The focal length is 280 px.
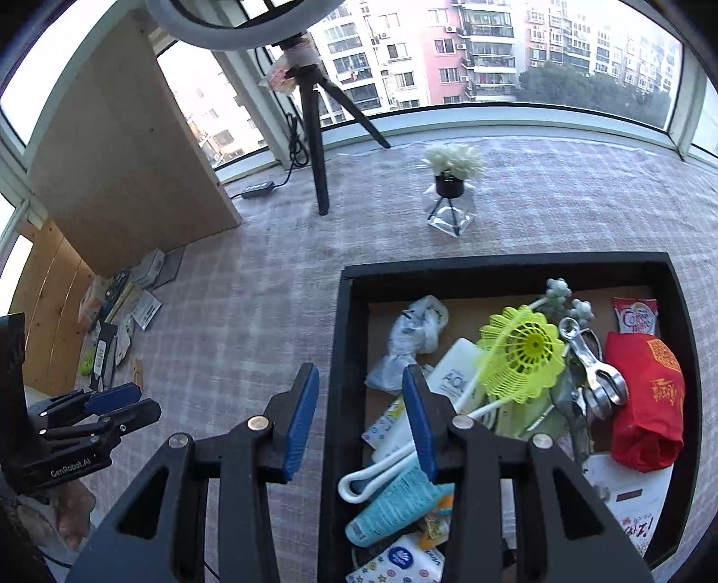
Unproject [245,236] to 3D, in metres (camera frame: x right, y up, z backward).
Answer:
(-0.159, 0.087, -0.353)

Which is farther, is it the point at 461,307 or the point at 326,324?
the point at 326,324

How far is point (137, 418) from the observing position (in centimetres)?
12.5

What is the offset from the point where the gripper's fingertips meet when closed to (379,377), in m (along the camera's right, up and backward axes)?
(0.014, -0.022, -0.070)

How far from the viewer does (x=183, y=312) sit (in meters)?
0.33

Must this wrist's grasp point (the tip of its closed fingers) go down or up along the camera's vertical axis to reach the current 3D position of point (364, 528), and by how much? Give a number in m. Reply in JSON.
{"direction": "down", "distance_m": 0.115}

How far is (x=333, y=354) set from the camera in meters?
0.20

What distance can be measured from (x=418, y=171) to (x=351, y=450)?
0.31m

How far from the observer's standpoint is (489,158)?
299mm

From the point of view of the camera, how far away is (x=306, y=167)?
387 mm

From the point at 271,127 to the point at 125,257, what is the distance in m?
0.41

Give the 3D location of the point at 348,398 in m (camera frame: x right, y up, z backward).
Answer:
(-0.008, -0.072, -0.189)

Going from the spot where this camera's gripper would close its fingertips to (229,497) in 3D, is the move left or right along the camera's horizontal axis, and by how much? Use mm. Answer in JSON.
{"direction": "left", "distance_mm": 30}

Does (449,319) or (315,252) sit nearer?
(449,319)

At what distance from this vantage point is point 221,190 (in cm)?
32.8

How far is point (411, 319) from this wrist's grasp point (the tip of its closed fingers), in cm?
8.6

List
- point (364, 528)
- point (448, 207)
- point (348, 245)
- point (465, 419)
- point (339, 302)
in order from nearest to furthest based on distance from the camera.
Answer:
point (465, 419), point (364, 528), point (339, 302), point (448, 207), point (348, 245)

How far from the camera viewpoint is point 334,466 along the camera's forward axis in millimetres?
159

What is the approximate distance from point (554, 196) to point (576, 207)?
1.20 inches

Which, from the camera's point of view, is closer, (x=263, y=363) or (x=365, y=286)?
(x=365, y=286)

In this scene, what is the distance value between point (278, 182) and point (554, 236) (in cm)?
38.3

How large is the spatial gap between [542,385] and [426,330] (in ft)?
0.31

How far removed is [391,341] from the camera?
205 mm

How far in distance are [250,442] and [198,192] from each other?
0.37m

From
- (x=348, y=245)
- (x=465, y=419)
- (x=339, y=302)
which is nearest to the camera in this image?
(x=465, y=419)

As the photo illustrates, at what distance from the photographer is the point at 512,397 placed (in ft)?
0.49

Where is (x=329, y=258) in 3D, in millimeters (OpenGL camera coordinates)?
(-32, 44, -292)
